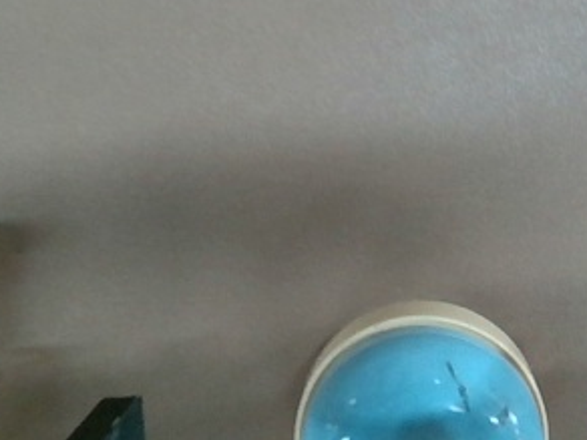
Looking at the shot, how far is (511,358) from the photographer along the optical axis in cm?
19.5

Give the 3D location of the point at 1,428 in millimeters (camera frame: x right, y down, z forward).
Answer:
(-75, 54, 226)

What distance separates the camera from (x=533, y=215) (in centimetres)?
19.8

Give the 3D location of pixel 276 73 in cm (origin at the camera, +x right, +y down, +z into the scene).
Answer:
(-0.4, -3.8, 20.1)

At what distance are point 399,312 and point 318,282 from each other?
0.074 feet

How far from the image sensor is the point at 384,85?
19.8 cm

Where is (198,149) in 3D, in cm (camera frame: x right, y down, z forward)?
(-2.4, -1.9, 20.7)

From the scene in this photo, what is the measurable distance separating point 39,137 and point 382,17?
94mm

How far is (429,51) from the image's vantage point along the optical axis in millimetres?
195

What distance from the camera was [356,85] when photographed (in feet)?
0.65

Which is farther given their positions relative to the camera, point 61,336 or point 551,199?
point 61,336

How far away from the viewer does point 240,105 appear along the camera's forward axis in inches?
8.03

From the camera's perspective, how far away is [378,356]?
18.5 cm

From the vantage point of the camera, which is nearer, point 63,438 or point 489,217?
point 489,217

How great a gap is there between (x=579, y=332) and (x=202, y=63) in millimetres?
122

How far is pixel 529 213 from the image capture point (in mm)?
199

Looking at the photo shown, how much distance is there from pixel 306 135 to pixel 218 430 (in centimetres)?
8.2

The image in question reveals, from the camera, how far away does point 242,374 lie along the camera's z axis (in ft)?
0.71

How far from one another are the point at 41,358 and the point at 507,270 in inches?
4.89

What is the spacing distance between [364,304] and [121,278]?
64 millimetres
